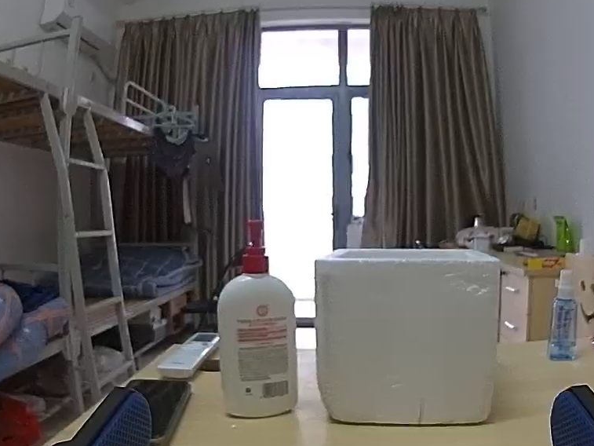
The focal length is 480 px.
Question: Edge to edge, how wide is the white foam box?
(1) 16.9 centimeters
(2) 24.0 centimeters
(3) 11.9 centimeters
Answer: 1

Question: Of the remote and the lotion bottle seen at (256, 305), which sits deeper in the scene?
(1) the lotion bottle
(2) the remote
Answer: 2

Question: Using depth, how far is the lotion bottle seen at (256, 305) from the white foam box seen at (405, 323)?
(1) 3.0 centimeters
(2) 5.0 centimeters
(3) 8.5 centimeters
(4) 14.2 centimeters
Answer: 4

